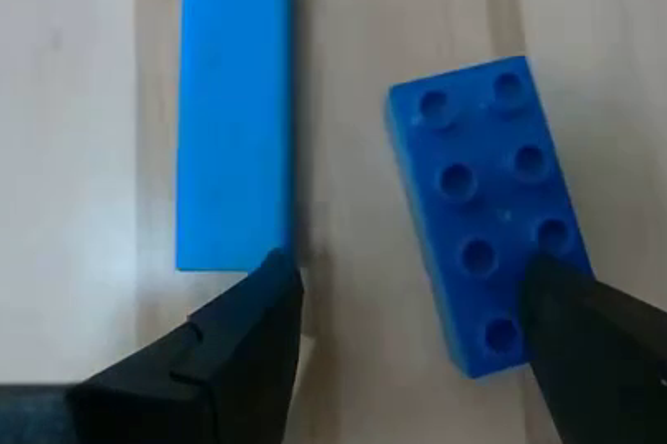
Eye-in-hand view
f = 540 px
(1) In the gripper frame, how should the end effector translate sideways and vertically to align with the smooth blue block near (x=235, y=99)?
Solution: left 3.7 centimeters, up 3.3 centimeters
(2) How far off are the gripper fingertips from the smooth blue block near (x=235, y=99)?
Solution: 5.4 centimeters
